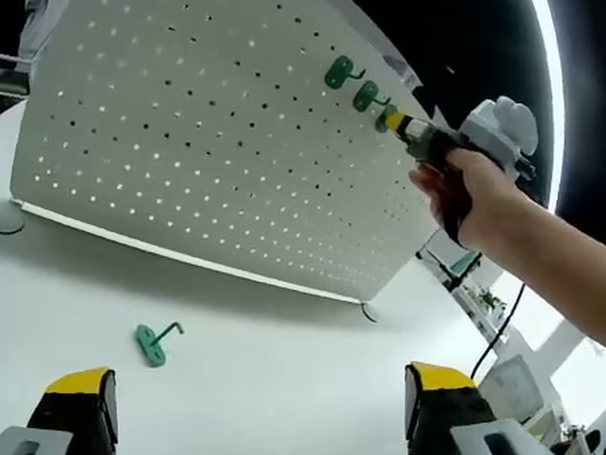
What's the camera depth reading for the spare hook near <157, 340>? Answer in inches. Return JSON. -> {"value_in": 8.8}
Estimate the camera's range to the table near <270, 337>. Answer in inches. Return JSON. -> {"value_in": 14.2}
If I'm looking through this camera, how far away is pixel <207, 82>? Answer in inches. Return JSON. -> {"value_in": 9.8}
